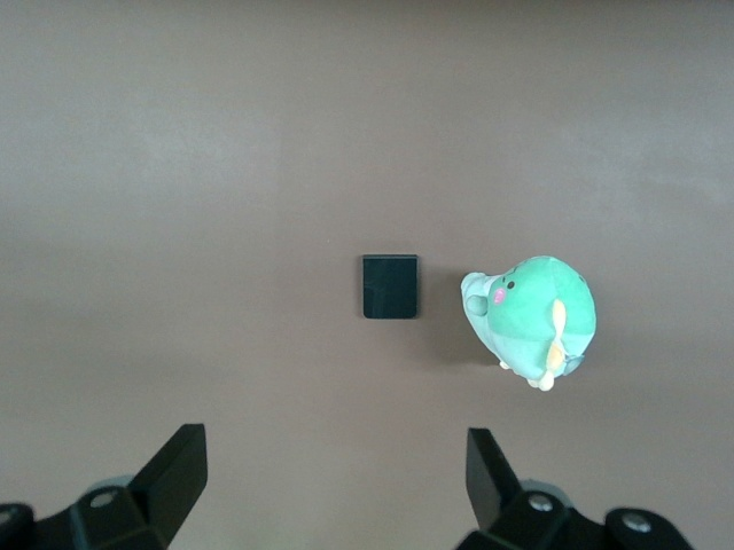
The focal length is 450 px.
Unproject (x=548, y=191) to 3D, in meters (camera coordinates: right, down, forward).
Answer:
(0.232, -0.110, 0.573)

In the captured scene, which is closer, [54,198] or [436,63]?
[436,63]

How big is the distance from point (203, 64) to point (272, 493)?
1.964 ft

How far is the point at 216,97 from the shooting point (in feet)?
1.874

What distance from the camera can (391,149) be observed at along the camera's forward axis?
1.879 feet

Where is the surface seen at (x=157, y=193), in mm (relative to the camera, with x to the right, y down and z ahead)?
(-284, -112, 590)

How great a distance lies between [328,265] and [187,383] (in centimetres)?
26.4

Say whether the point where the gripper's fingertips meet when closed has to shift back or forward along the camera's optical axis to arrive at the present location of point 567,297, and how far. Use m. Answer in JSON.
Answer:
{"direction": "forward", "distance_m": 0.249}

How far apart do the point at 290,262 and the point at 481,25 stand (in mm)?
386

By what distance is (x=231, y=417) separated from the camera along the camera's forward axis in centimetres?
63.0

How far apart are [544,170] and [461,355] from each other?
0.268 metres

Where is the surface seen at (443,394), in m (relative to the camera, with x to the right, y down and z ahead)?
(0.102, 0.164, 0.615)

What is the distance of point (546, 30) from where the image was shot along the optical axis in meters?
0.546

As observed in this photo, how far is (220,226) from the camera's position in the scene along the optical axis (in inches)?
23.37

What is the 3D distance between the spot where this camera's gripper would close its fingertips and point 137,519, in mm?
74

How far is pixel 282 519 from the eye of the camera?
64.9 cm

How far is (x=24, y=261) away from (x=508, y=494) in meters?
0.717

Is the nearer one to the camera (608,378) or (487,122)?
(487,122)

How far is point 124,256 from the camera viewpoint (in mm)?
603

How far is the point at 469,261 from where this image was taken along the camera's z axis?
1.934 ft

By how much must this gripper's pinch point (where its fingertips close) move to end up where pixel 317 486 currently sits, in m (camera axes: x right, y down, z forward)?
(-0.066, 0.244, 0.476)

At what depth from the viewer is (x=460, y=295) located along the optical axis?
59.6 cm

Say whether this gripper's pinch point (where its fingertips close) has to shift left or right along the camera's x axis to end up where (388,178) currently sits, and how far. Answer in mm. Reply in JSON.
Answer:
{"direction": "right", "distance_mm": 35}

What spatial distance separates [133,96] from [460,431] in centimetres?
63.0
